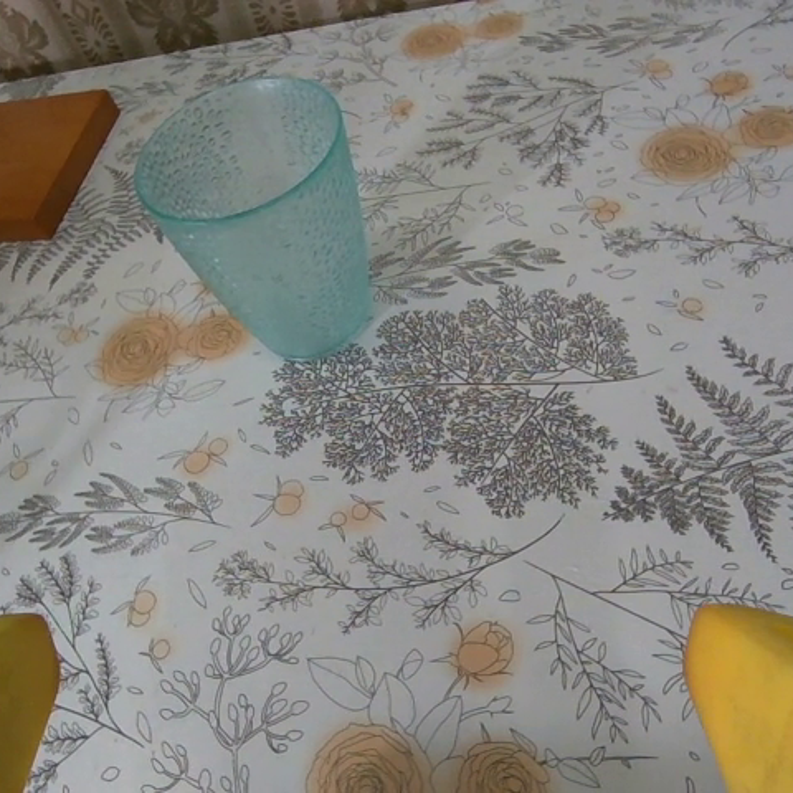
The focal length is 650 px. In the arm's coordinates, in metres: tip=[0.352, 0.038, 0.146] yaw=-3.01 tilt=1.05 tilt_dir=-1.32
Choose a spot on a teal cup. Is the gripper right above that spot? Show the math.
Teal cup: pixel (265, 208)
Spot straight below the gripper: (461, 743)
Gap right in the image ≈ -0.037 m
Gap up in the image ≈ 0.139 m
Image right, in the arm's axes = (cos(yaw), sin(yaw)) = (cos(-3.01), sin(-3.01)) = (-0.991, -0.131)
Image up, in the arm's axes = (-sin(yaw), cos(yaw)) = (0.131, -0.991)
Move = gap right · image right + gap up · image up = -0.037 · (-0.991, -0.131) + 0.139 · (0.131, -0.991) = (0.055, -0.133) m
Target = tip + move = (0.352, 0.038) + (0.055, -0.133) = (0.407, -0.095) m
Length of the move = √(0.055² + (-0.133)²) = 0.144 m
Lined up (within 0.02 m)? 0.144 ≥ 0.02, so no
